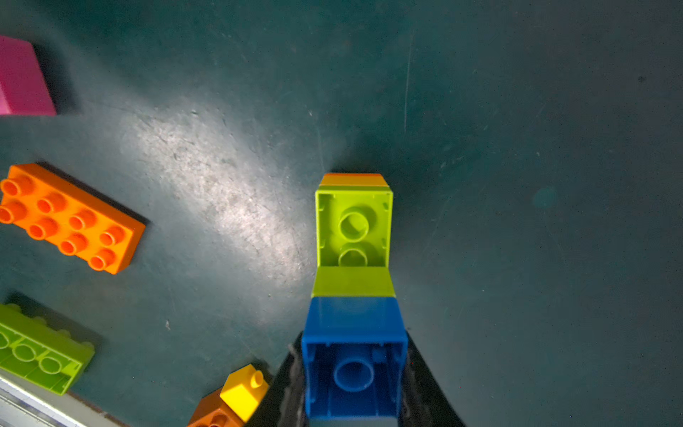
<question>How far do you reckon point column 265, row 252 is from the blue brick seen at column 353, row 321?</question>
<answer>95 mm</answer>
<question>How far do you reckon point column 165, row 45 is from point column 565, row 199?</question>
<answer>238 mm</answer>
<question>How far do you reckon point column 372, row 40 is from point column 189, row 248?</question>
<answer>156 mm</answer>
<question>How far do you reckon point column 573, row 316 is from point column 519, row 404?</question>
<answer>82 mm</answer>
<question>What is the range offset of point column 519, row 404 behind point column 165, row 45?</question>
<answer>70 mm</answer>
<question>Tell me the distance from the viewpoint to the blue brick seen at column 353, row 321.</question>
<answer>76 mm</answer>
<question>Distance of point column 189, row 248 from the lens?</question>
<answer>152 mm</answer>
